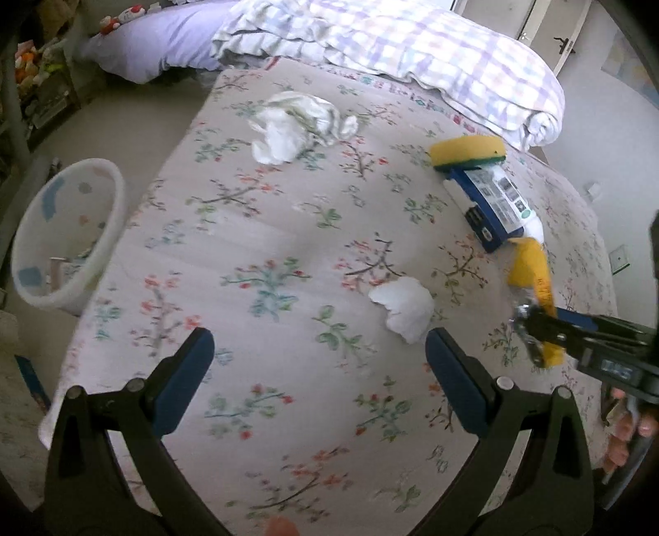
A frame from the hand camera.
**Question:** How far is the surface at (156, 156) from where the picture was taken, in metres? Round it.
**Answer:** It's about 0.60 metres away.

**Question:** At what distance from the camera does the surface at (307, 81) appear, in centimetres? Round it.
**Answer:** The depth is 29 centimetres.

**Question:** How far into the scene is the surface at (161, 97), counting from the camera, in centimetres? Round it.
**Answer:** Depth: 77 centimetres.

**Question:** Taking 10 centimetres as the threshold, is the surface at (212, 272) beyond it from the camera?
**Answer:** Yes

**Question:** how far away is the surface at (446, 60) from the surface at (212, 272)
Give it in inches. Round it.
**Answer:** Approximately 16 inches.

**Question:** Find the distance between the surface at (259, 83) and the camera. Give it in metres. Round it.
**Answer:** The surface at (259, 83) sits about 0.28 metres away.

